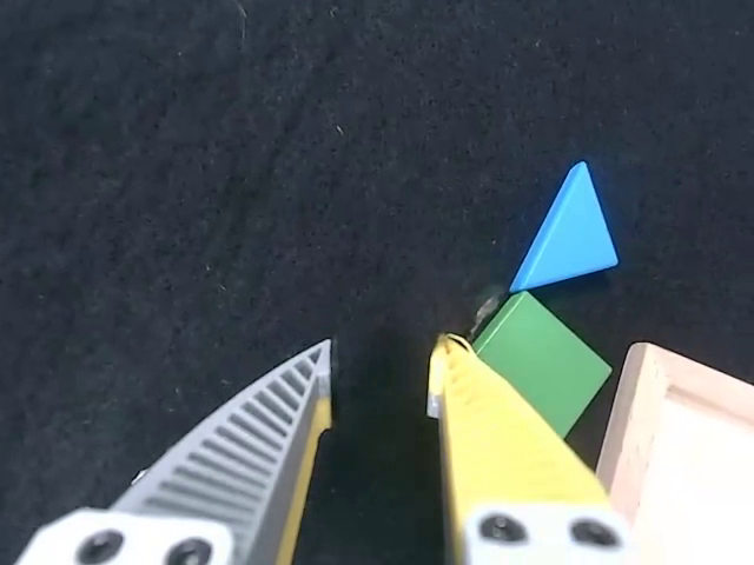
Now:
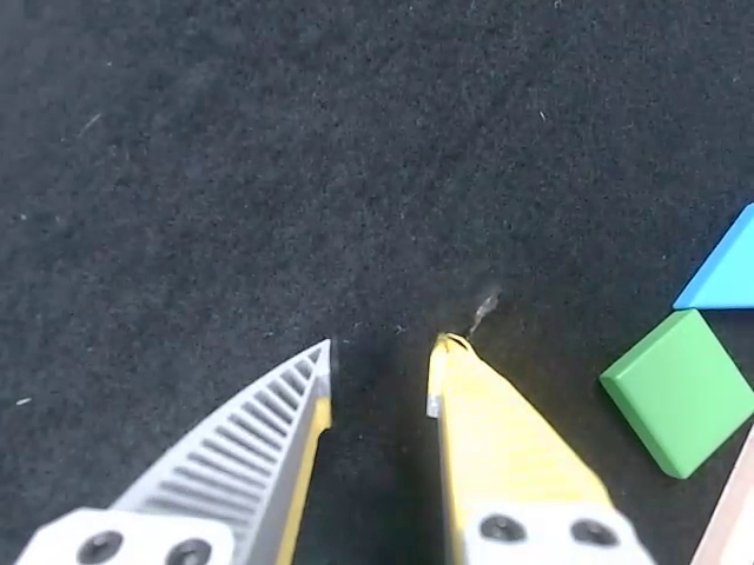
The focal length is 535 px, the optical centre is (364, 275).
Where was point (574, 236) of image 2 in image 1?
[397, 242]
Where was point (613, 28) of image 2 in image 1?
[402, 23]
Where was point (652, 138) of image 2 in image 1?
[461, 126]
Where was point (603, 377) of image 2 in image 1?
hidden
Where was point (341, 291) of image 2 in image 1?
[162, 354]
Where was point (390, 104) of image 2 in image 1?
[181, 153]
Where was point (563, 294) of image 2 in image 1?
[396, 304]
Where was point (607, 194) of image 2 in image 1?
[424, 193]
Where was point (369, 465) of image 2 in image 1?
hidden
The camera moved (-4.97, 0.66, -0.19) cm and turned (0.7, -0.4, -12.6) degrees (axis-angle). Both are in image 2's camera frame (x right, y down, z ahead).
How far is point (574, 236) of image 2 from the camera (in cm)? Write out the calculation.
Same point in image 1: (397, 242)
Lens distortion: small
Without the rotation = (397, 242) rotated by (-0.7, 0.4, 12.6) degrees = (406, 257)
Parallax in x = 406 - 574 = -168 px
Pixels from centre = 406 - 364 = 42 px
Depth = (focal length · move right - pixels from centre · move ahead) / parallax = (535 · (-4.97) - 42 · (-0.19)) / (-168) = (-2658.95 - (-7.98)) / (-168) = -2650.97 / (-168) = 15.8 cm
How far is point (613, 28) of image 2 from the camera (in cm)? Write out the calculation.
Same point in image 1: (402, 23)
Lens distortion: small
Without the rotation = (402, 23) rotated by (-0.7, 0.4, 12.6) degrees = (459, 45)
Parallax in x = 459 - 613 = -154 px
Pixels from centre = 459 - 364 = 95 px
Depth = (focal length · move right - pixels from centre · move ahead) / parallax = (535 · (-4.97) - 95 · (-0.19)) / (-154) = (-2658.95 - (-18.05)) / (-154) = -2640.9 / (-154) = 17.1 cm
